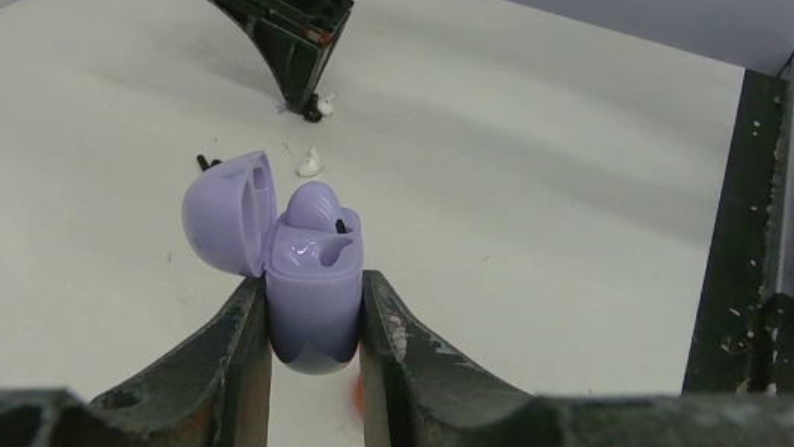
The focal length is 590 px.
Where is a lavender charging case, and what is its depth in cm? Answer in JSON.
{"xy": [310, 261], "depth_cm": 12.2}
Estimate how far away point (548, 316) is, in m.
0.361
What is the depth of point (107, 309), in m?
0.354
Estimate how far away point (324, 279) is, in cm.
11.3
